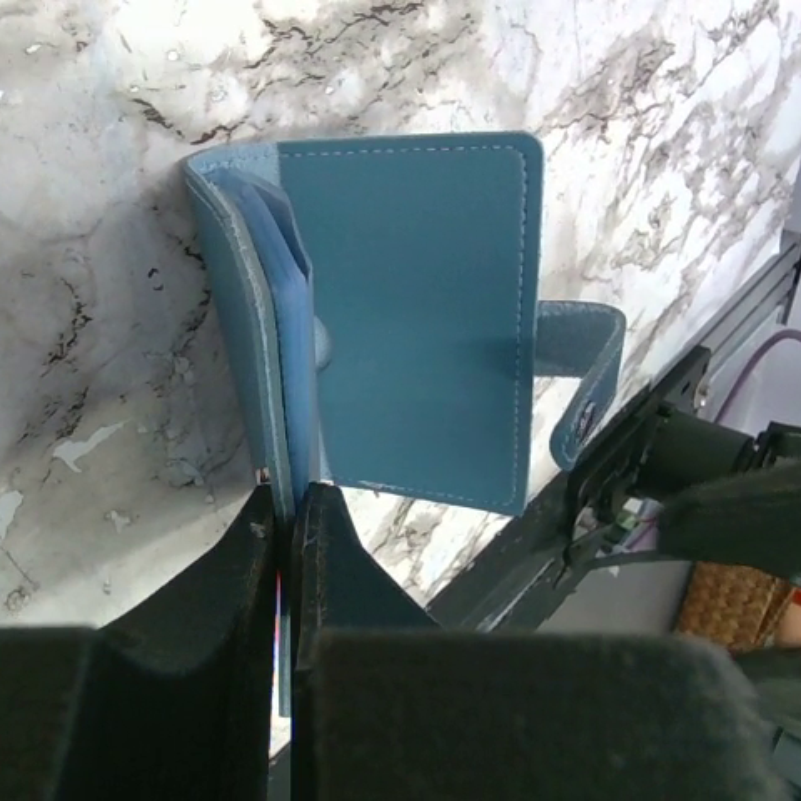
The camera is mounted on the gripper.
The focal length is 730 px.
**Please say distance from gripper finger tip until the card holder at (367, 234).**
67 mm

